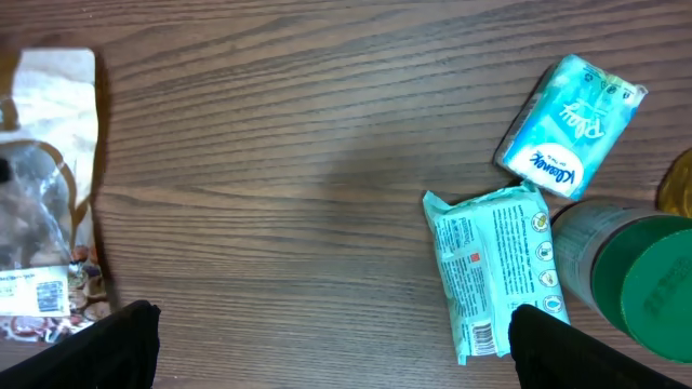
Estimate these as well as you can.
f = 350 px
Is the teal wipes pack at (491, 231) on the gripper's right or left side?
right
How far must the end effector move forward until its tips are level with the green-lidded can at (623, 246) (centimeters)? Just the number.
7.2
Could you estimate how far the teal wipes pack at (491, 231) is from the camera (centimeters)? Just the number.
21.8
Give the horizontal offset in the image from the fingertips to the green-lidded can at (623, 246). [centimeters]
right 13.6
